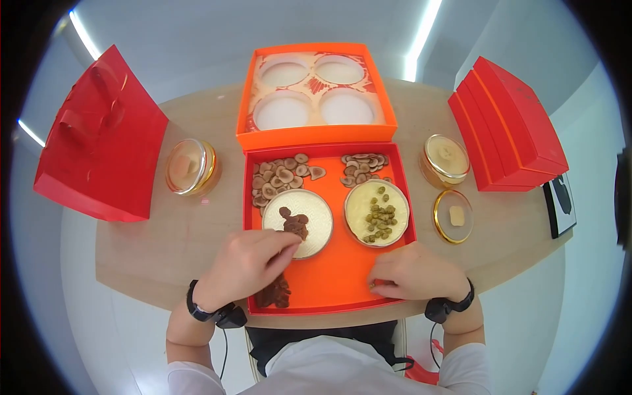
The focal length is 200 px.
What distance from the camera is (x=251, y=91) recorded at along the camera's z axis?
1.248 feet

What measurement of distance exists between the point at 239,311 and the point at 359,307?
18.9cm

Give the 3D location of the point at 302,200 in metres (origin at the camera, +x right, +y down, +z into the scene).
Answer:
(-0.031, 0.004, 0.340)

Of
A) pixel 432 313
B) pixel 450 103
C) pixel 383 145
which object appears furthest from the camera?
pixel 450 103

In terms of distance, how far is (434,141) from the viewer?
374 millimetres

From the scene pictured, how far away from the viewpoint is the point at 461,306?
0.774ft

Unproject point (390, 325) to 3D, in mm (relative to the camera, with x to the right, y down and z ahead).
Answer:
(198, 363, 471)

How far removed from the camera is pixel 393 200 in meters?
0.345

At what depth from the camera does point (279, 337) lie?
0.418 meters

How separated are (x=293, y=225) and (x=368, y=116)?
0.262 m

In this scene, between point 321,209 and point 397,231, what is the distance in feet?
0.446

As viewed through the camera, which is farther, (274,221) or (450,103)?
(450,103)

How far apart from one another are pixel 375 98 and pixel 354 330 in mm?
551

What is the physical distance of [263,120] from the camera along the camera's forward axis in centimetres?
38.6

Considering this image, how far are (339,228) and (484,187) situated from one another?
37.3 centimetres

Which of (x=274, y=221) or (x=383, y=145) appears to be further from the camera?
(x=383, y=145)

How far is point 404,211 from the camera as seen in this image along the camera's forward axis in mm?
338

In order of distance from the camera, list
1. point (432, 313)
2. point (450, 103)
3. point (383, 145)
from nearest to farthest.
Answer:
point (432, 313) → point (383, 145) → point (450, 103)

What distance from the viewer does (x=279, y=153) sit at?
374mm

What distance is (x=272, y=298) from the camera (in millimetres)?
319

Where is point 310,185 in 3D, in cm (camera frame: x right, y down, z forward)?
(-1.8, -2.4, 38.2)

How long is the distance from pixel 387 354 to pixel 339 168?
0.534m

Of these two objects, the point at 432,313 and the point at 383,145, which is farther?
the point at 383,145
